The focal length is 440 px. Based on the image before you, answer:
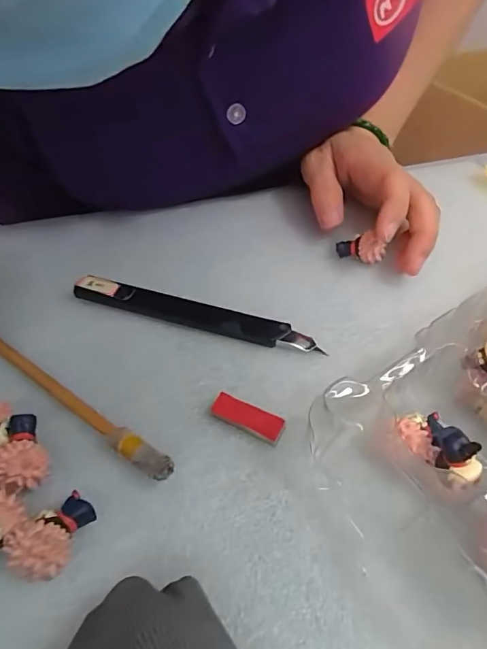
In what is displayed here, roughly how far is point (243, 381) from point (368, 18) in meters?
0.198

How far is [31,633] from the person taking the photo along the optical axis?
5.79 inches

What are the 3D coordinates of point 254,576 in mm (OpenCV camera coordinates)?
(4, 91, 158)

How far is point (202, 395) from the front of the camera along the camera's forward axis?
0.693ft

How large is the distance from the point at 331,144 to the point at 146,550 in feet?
0.854

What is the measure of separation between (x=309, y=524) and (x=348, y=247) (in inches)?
6.68

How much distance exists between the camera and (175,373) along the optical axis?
0.721 ft

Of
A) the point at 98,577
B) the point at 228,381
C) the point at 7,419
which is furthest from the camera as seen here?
the point at 228,381

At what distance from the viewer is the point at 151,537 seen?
16.6 cm

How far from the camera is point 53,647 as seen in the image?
144mm

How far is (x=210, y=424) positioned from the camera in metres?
0.201

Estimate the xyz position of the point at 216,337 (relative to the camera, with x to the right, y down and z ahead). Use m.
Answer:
(-0.014, 0.007, 0.233)

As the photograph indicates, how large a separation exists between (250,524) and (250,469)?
0.89 inches

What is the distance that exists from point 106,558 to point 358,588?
0.091 meters

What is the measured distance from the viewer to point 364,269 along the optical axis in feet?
0.912

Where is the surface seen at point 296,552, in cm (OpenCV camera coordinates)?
(2.0, 8.5, 16.3)

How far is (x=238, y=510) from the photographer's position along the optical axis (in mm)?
174

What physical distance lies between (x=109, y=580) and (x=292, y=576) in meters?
0.065

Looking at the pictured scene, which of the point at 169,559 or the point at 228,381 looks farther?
the point at 228,381

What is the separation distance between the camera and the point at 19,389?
208 millimetres

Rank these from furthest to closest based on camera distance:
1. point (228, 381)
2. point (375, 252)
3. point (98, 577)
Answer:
point (375, 252)
point (228, 381)
point (98, 577)

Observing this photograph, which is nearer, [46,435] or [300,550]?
[300,550]

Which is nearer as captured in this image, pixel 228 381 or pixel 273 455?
pixel 273 455
